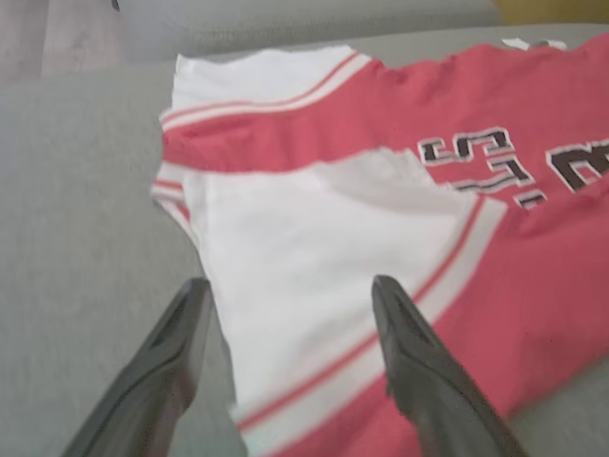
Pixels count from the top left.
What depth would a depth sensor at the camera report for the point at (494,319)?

Looks like 0.163 m.

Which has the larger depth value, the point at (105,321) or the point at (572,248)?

The point at (572,248) lies farther out.

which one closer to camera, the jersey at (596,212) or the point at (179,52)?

Should be the jersey at (596,212).

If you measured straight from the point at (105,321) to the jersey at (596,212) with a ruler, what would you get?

I'd say 0.245 m.

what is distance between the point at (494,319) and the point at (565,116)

approx 0.199 m

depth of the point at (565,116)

Looks like 0.292 m.

